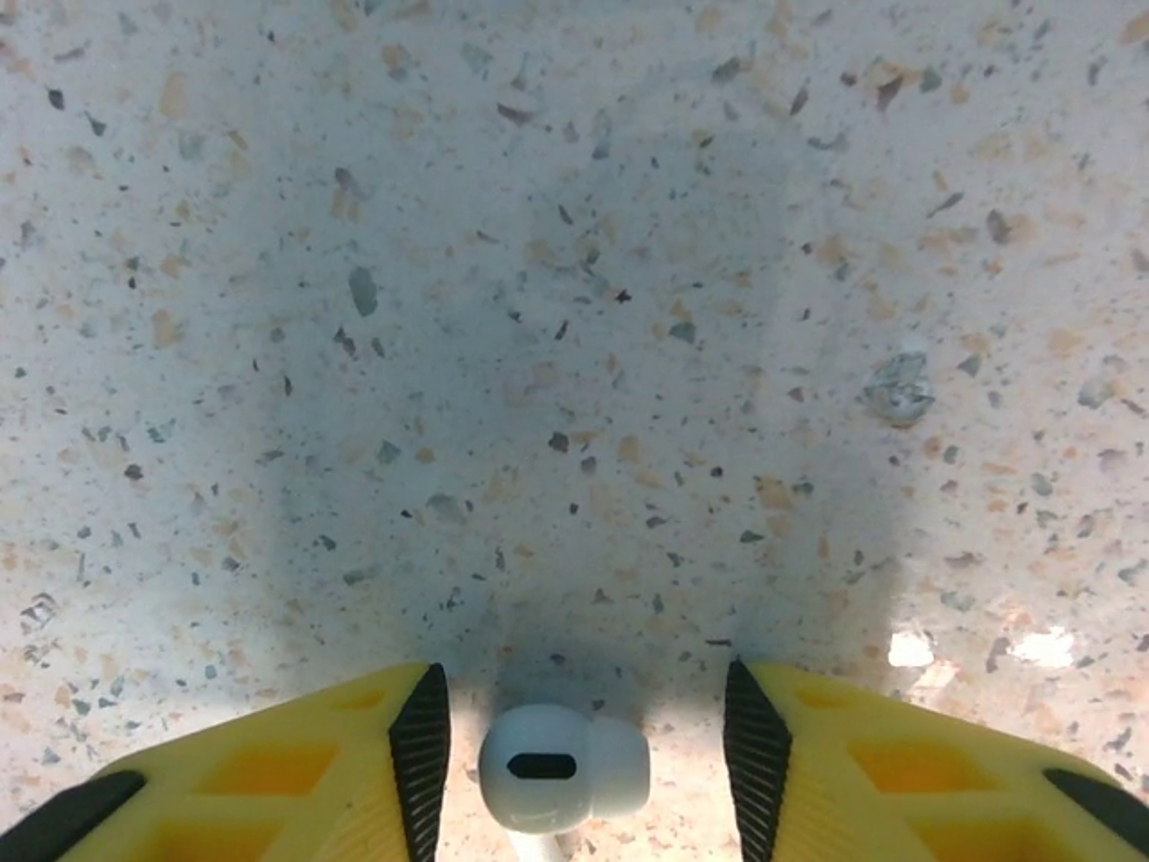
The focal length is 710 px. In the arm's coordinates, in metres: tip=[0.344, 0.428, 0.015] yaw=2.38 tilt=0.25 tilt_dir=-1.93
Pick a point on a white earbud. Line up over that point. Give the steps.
White earbud: pixel (559, 769)
Where the gripper would land: (587, 699)
Gap right in the picture ≈ -0.002 m
Gap up in the picture ≈ -0.003 m
Picture right, in the arm's axes = (cos(yaw), sin(yaw)) = (cos(2.38), sin(2.38)) = (-0.724, 0.690)
Picture up, in the arm's axes = (-sin(yaw), cos(yaw)) = (-0.690, -0.724)
Move = gap right × picture right + gap up × picture up = -0.002 × (-0.724, 0.690) + (-0.003) × (-0.690, -0.724) = (0.004, 0.001) m
Target = tip + move = (0.344, 0.428) + (0.004, 0.001) = (0.348, 0.429) m
Length of the move = √(0.004² + 0.001²) = 0.004 m
Lined up before the move (within 0.02 m)? 0.004 < 0.02, so yes
